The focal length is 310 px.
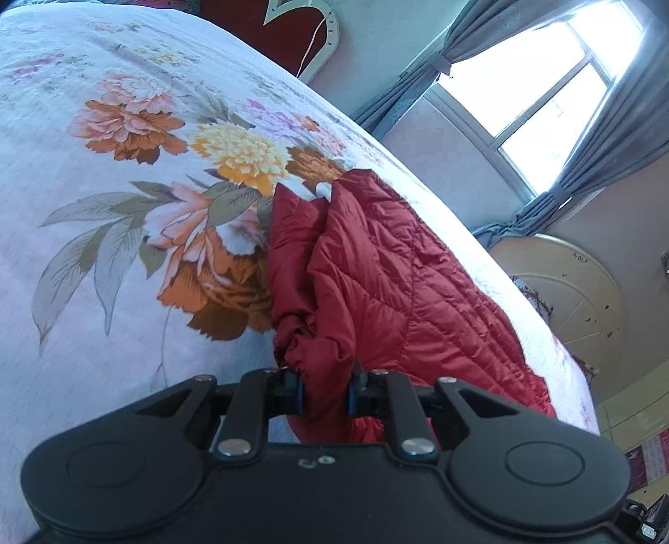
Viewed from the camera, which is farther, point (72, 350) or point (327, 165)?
point (327, 165)

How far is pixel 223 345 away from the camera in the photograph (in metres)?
0.153

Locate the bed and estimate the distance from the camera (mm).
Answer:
(105, 260), 130 mm

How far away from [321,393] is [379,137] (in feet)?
4.240

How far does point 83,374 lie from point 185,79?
13.56 inches

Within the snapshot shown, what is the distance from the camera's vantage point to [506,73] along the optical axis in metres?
1.008

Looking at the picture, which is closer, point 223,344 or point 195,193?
point 223,344

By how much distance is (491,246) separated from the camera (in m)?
1.393

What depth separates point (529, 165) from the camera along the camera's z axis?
1236 millimetres

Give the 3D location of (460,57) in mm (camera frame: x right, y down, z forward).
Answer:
(536, -902, 913)

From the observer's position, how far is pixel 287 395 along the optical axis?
4.08 inches

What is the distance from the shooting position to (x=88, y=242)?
0.127 meters

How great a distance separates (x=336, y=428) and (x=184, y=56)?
48.8 cm

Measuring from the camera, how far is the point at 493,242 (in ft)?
4.542

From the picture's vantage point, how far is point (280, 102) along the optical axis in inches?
16.37

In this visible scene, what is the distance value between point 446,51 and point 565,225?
3.522 feet

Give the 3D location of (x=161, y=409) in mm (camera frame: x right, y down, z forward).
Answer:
(-48, 36, 76)

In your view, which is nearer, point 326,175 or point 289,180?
point 289,180
